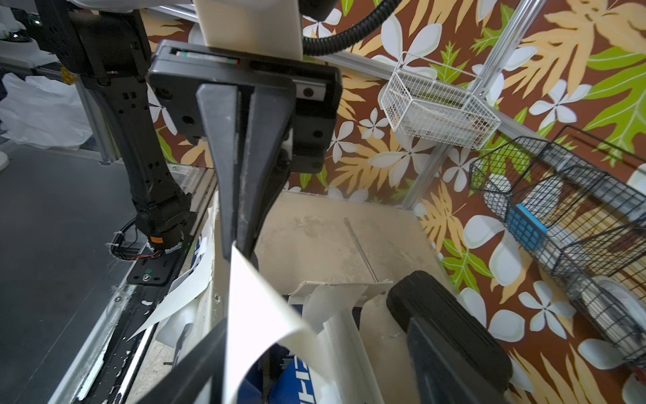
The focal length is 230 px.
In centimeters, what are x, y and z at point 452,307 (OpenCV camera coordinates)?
(29.9, 22.6, 51.7)

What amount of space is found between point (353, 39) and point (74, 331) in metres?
0.572

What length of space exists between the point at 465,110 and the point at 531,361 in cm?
59.8

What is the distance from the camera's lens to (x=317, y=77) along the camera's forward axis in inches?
5.18

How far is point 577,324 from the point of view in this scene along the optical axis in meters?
0.417

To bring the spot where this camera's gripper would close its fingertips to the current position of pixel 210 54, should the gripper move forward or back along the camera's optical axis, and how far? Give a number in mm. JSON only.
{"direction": "forward", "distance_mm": 24}

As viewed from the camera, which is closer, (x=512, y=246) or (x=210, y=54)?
(x=210, y=54)

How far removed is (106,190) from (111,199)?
0.040 metres

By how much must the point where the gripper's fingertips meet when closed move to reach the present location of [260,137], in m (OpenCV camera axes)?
(-0.031, -0.080, 0.015)

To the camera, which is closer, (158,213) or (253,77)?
(253,77)

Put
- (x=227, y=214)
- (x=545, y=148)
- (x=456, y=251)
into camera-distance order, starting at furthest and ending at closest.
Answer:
(x=456, y=251) > (x=545, y=148) > (x=227, y=214)

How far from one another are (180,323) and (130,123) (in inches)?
11.62

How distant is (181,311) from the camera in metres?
0.237

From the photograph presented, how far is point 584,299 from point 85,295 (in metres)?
0.796

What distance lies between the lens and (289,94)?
11.7cm

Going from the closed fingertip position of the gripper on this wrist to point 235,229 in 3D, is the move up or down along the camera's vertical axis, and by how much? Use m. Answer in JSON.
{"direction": "up", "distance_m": 0.039}

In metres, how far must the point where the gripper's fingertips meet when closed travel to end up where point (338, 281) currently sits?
0.497

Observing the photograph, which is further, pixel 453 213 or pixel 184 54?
pixel 453 213

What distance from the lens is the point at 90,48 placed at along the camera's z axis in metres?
0.283

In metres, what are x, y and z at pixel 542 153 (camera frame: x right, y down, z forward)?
(0.460, -0.094, 0.471)

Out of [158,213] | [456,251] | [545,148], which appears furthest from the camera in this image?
[456,251]

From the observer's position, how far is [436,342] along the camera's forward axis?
0.253 ft

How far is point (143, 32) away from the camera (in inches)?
12.61

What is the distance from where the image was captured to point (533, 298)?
0.488 meters

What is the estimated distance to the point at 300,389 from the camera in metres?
0.254

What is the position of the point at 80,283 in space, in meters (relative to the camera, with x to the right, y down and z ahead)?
(-0.454, 0.144, 0.425)

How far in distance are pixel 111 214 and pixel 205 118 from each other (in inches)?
24.65
